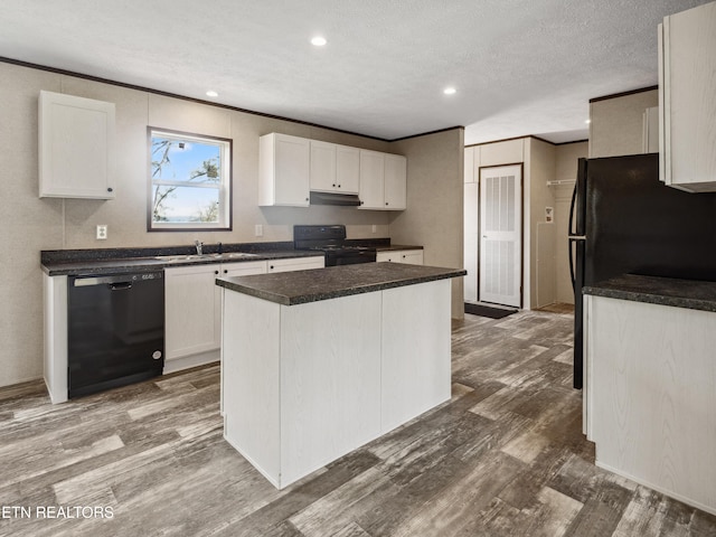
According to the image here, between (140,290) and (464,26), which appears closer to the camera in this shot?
(464,26)

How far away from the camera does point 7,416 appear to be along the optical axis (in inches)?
105

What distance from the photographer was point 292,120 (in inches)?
191

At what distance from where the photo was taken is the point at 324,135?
206 inches

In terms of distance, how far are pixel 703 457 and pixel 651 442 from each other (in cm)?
18

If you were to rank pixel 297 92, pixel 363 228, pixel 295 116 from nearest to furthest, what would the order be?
pixel 297 92 → pixel 295 116 → pixel 363 228

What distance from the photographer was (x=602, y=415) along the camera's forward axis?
6.66 feet

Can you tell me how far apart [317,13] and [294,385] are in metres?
2.15

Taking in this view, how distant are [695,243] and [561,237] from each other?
15.0 feet

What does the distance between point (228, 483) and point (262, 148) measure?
11.5 feet

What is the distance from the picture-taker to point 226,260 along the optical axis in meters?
3.67

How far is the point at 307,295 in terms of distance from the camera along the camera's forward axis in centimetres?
185

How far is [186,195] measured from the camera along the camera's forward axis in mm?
4156

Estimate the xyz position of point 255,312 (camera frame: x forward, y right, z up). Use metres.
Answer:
(2.02, -0.50, -0.22)

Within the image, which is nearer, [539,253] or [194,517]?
[194,517]

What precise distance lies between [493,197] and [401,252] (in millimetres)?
2069

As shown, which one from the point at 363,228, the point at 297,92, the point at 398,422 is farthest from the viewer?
the point at 363,228

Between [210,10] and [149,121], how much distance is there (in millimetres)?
1676

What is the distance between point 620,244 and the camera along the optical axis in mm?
2578

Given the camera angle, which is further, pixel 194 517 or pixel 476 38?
pixel 476 38

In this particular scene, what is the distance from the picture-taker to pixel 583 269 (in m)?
2.82

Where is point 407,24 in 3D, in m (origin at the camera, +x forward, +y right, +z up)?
(2.62, 0.32, 1.55)

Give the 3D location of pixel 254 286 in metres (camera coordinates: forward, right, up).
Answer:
(2.02, -0.50, -0.09)
